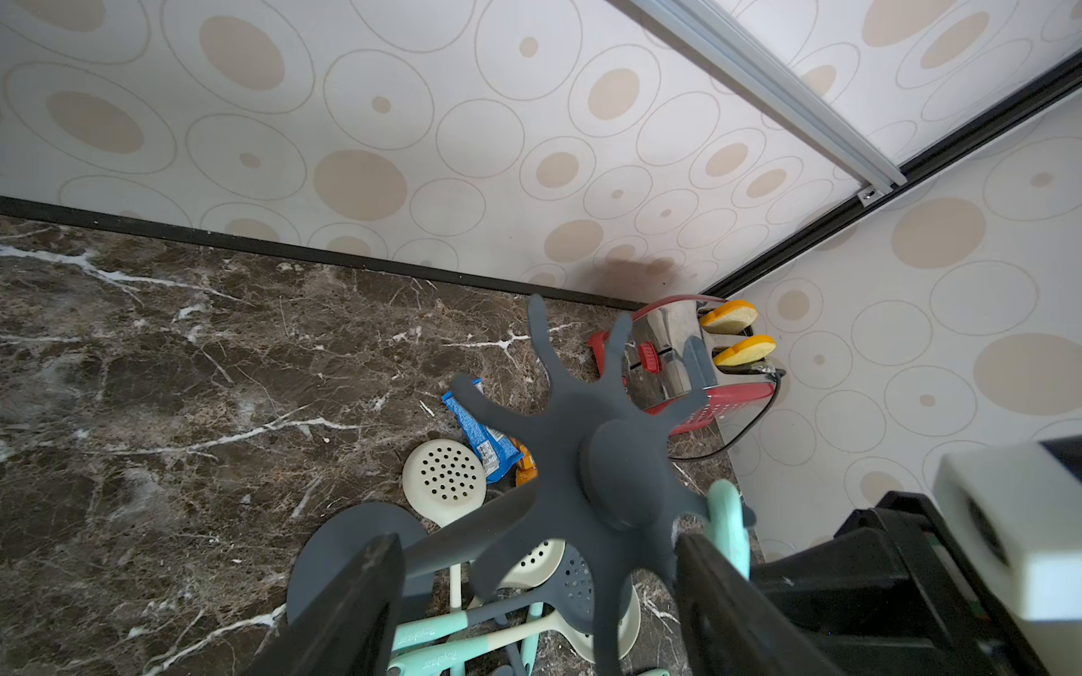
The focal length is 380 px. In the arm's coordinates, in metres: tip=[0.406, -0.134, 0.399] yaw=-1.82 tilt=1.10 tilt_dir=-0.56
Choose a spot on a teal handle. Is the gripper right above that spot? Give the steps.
Teal handle: at (426, 630)
Spot straight below the gripper: (537, 551)
Offset right in the picture ≈ 0.087 m (measured parallel to the ground, though from here the point appears left of the landing spot)
Offset up in the picture ≈ -0.044 m
Picture right, in the arm's axes = (cos(yaw), sin(yaw)) = (cos(-1.82), sin(-1.82)) = (-0.247, -0.969)
Picture up, in the arm's axes = (-sin(yaw), cos(yaw)) = (0.969, -0.247)
Move = offset right × picture right + offset up × picture up = 0.087 × (-0.247, -0.969) + (-0.044) × (0.969, -0.247) = (-0.064, -0.073) m
Goal = tip + move = (0.406, -0.134) + (-0.064, -0.073) = (0.342, -0.207) m
Length of the move = √((-0.064)² + (-0.073)²) = 0.097 m
Lined up (within 0.02 m)? 0.097 ≥ 0.02, so no
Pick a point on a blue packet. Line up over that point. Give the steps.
Blue packet: at (497, 454)
Spot straight below the gripper: (537, 551)
Offset right in the picture ≈ 0.158 m (measured parallel to the ground, though from here the point appears left of the landing spot)
Offset up in the picture ≈ 0.129 m
Picture right, in the arm's axes = (cos(yaw), sin(yaw)) = (cos(-1.82), sin(-1.82)) = (-0.247, -0.969)
Picture up, in the arm's axes = (-sin(yaw), cos(yaw)) = (0.969, -0.247)
Move = offset right × picture right + offset up × picture up = 0.158 × (-0.247, -0.969) + 0.129 × (0.969, -0.247) = (0.086, -0.185) m
Goal = tip + move = (0.406, -0.134) + (0.086, -0.185) = (0.492, -0.319) m
Length of the move = √(0.086² + (-0.185)²) = 0.204 m
Lined up to begin with (within 0.02 m)? 0.204 ≥ 0.02, so no
